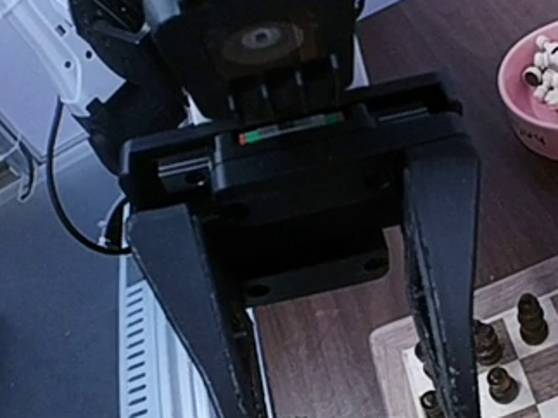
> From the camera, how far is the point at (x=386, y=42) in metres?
0.585 m
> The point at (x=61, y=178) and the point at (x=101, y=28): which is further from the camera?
the point at (x=61, y=178)
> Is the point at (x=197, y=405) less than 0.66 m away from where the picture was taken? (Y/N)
Y
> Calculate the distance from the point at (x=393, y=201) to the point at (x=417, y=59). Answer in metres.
0.402 m
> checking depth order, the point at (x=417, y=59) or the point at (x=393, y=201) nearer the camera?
the point at (x=393, y=201)
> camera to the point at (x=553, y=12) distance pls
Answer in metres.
0.495 m
